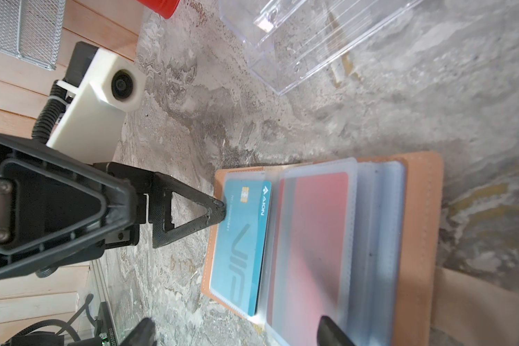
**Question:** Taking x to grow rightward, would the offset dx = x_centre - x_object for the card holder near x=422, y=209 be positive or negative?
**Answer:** negative

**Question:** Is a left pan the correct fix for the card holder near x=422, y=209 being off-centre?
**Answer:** no

